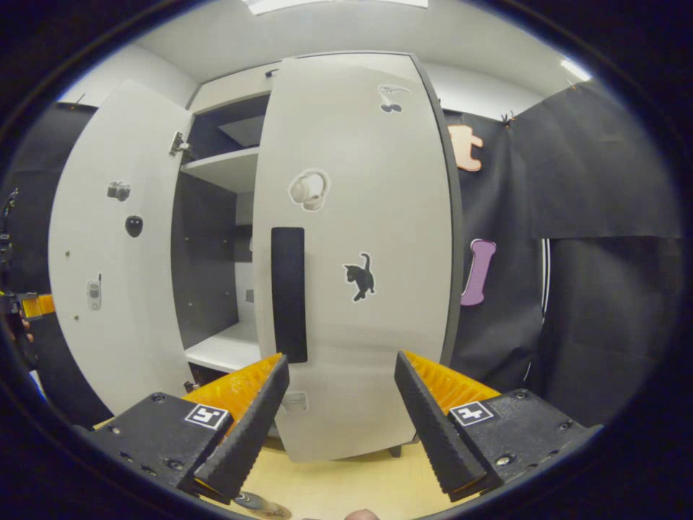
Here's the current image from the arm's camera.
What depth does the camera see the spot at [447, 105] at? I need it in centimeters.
87.8 centimetres

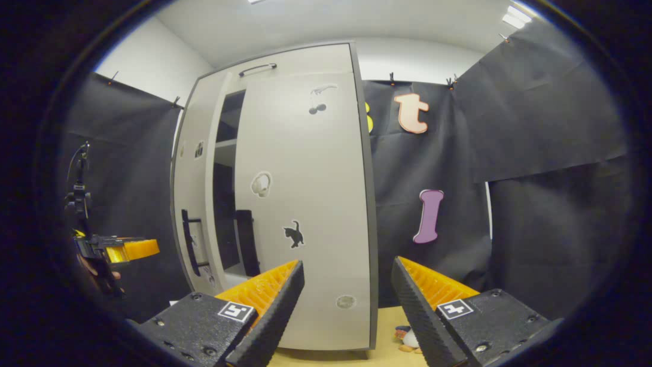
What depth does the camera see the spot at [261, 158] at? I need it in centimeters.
37.1 centimetres

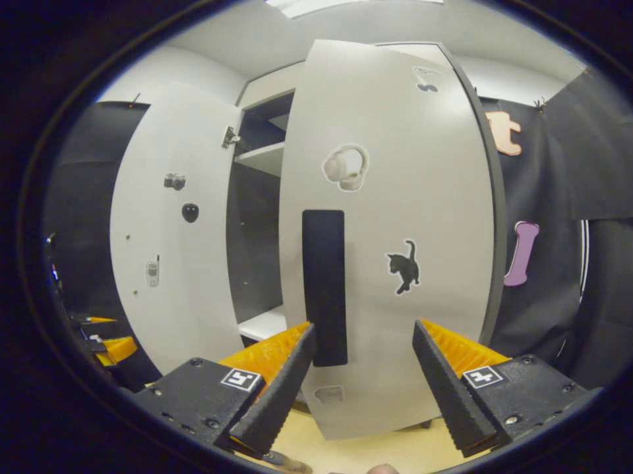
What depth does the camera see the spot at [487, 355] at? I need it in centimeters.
6.6 centimetres

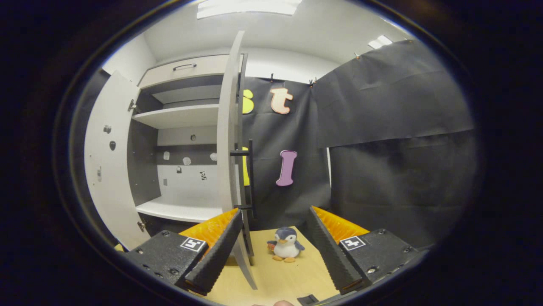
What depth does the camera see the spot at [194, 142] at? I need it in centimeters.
67.5 centimetres

